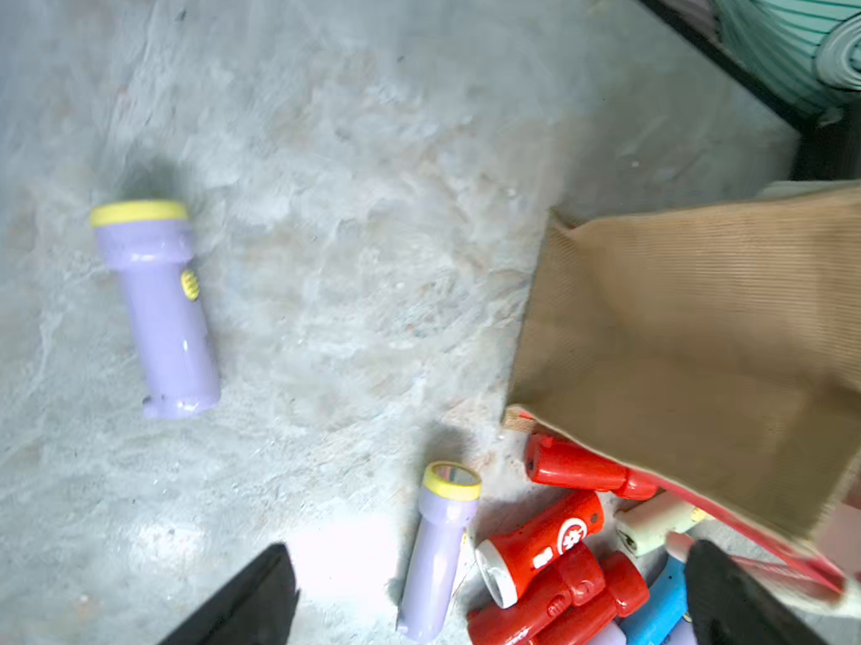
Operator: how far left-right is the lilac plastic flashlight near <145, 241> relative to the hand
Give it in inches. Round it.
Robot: 8 left
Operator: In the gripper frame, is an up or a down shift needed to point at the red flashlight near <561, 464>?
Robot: down
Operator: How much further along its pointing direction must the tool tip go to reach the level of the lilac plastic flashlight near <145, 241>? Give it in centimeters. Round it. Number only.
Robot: 17
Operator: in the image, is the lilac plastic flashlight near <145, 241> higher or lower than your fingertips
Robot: higher
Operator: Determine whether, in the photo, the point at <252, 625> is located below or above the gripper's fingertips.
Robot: below
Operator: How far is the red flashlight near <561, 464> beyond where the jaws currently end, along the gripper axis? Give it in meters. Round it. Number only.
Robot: 0.20
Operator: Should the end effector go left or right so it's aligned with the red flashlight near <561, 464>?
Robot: right
